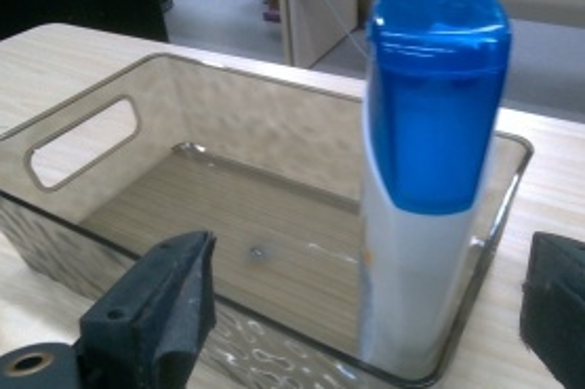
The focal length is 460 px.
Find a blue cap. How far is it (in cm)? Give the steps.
Position in the image: (438, 32)
Opposite edges: (369, 97), (499, 97)
Apparent size = 499 − 369 = 130 px
True size ≈ 2.9 cm
Depth = focal length × true size / apparent size = 460 × 2.9 / 130 = 10.3 cm
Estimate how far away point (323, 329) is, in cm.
24.8
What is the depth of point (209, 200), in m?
0.324
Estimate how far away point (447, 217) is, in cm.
11.1
